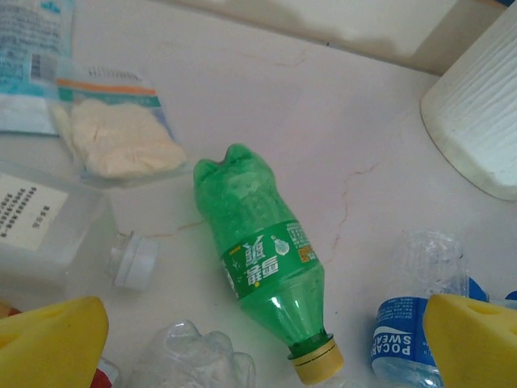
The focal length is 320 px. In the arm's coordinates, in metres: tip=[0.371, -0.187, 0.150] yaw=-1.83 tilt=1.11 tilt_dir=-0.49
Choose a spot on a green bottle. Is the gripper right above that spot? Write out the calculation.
Green bottle: at (262, 259)
Going straight down, the gripper lands at: (197, 351)
Offset right in the image ~ 0.034 m
Offset up in the image ~ 0.051 m
Image right, in the arm's axes = (cos(yaw), sin(yaw)) = (cos(-1.83), sin(-1.83)) = (-0.256, -0.967)
Image up, in the arm's axes = (-sin(yaw), cos(yaw)) = (0.967, -0.256)
Move = offset right * image right + offset up * image up = 0.034 * (-0.256, -0.967) + 0.051 * (0.967, -0.256) = (0.041, -0.046) m
Target = tip + move = (0.371, -0.187) + (0.041, -0.046) = (0.412, -0.233) m
Length of the move = sqrt(0.041**2 + (-0.046)**2) = 0.062 m
Lined up (within 0.02 m)? 0.062 >= 0.02, so no
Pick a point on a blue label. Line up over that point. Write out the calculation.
Blue label: at (396, 335)
Going straight down, the gripper lands at: (197, 351)
Offset right in the image ~ 0.139 m
Offset up in the image ~ 0.018 m
Image right, in the arm's axes = (cos(yaw), sin(yaw)) = (cos(-1.83), sin(-1.83)) = (-0.256, -0.967)
Image up, in the arm's axes = (-sin(yaw), cos(yaw)) = (0.967, -0.256)
Move = offset right * image right + offset up * image up = 0.139 * (-0.256, -0.967) + 0.018 * (0.967, -0.256) = (-0.018, -0.139) m
Target = tip + move = (0.371, -0.187) + (-0.018, -0.139) = (0.353, -0.326) m
Length of the move = sqrt((-0.018)**2 + (-0.139)**2) = 0.140 m
Lined up already (within 0.02 m)? 0.140 >= 0.02, so no
